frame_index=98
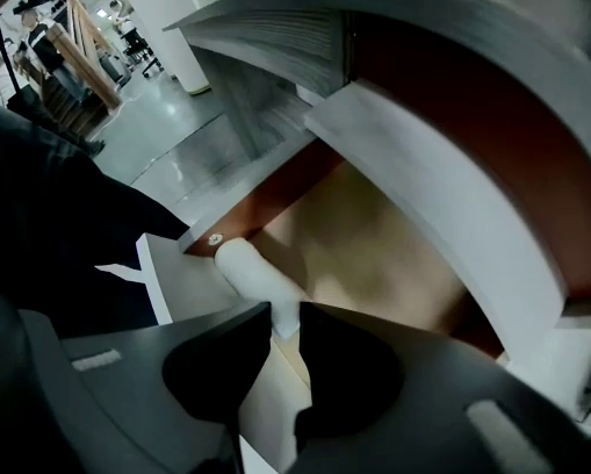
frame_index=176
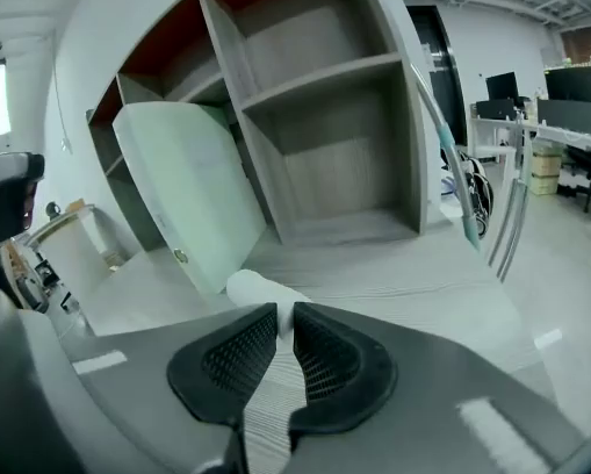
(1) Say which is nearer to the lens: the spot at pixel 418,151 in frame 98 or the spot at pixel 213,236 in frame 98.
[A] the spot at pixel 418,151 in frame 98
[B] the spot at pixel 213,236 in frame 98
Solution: A
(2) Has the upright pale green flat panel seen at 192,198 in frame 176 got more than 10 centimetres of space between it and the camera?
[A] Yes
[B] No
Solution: A
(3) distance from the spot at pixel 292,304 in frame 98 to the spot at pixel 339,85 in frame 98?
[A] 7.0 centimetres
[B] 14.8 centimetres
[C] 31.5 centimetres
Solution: B
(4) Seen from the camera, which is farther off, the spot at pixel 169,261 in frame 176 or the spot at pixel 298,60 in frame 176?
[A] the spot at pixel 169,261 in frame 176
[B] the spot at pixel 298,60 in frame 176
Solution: A
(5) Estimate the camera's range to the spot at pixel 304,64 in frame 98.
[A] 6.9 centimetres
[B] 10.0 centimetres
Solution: B
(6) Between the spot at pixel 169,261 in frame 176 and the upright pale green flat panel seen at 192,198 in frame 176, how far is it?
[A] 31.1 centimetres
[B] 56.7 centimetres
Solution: A
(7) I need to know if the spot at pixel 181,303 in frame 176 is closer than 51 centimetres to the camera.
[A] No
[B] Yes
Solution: B
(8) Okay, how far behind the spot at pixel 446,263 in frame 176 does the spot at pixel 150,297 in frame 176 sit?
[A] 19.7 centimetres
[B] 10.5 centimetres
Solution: B
